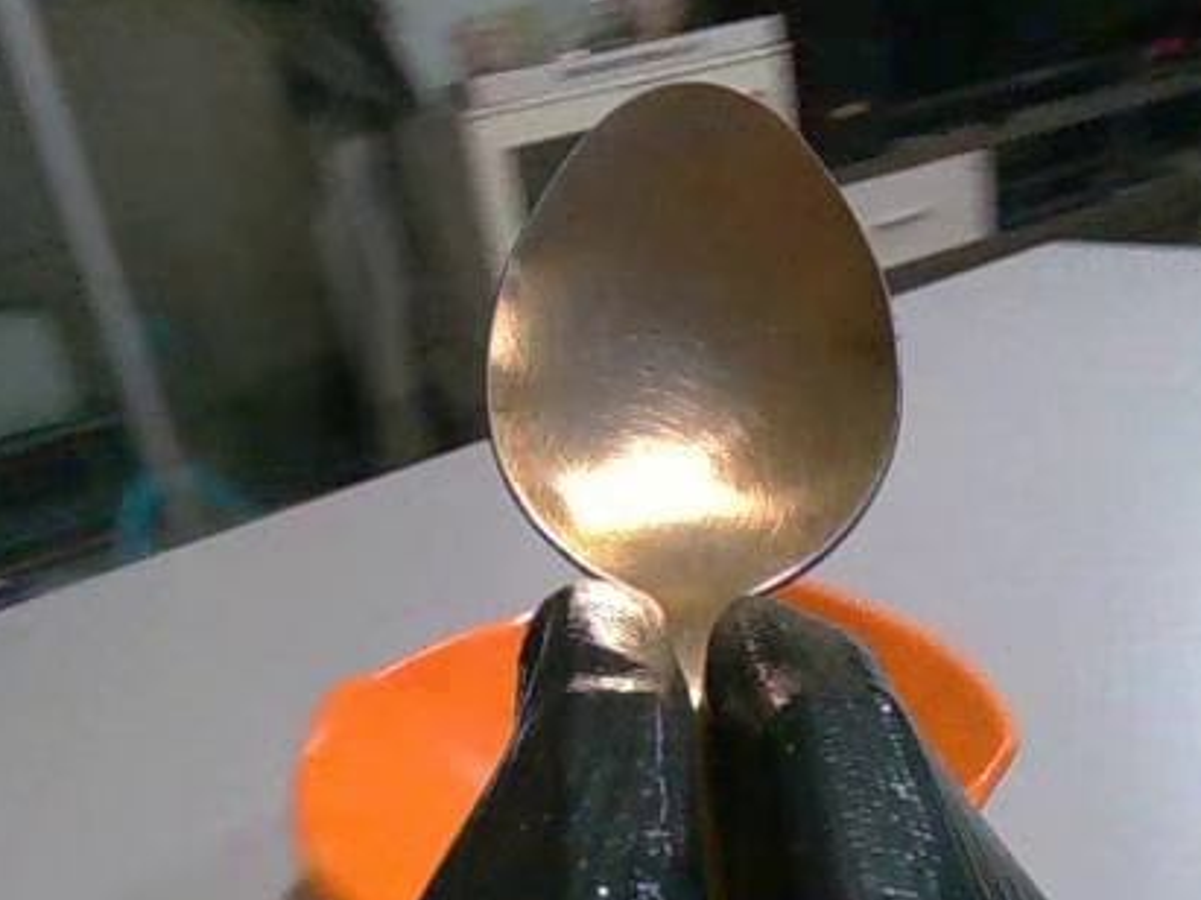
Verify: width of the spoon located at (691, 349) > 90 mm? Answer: no
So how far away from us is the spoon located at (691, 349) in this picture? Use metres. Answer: 0.122 m from the camera.
